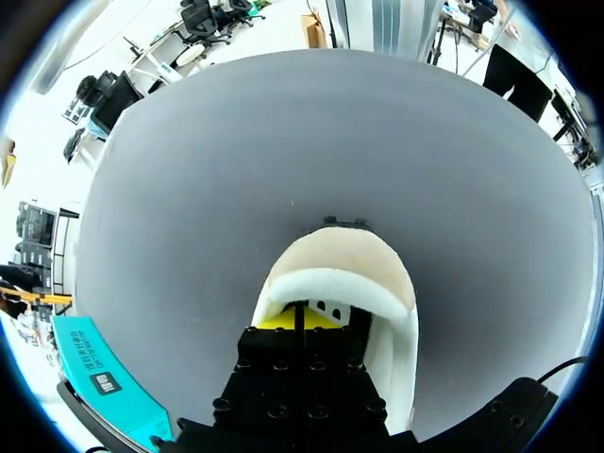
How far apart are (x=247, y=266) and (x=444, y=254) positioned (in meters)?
0.185

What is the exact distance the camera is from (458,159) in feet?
0.515

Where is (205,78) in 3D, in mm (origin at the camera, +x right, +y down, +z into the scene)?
(-196, -314, 285)

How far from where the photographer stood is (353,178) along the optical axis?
0.583 ft

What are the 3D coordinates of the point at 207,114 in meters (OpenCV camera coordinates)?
(-0.145, -0.182, 0.247)

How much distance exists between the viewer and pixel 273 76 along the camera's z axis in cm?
23.5

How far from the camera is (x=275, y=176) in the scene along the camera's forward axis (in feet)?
0.641

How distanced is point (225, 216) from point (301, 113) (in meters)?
0.147

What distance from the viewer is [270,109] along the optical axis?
0.219m

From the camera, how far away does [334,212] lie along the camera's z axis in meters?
0.176

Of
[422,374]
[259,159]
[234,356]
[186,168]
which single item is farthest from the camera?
[186,168]

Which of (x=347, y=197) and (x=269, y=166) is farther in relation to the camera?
(x=269, y=166)

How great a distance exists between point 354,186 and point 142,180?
1.107ft

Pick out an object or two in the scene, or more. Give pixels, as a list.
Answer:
- shoe [344,277]

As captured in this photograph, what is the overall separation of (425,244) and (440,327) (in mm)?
80

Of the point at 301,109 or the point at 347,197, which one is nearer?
the point at 347,197

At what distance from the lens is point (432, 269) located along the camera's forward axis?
0.479 feet

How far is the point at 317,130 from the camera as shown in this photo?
19.7 centimetres
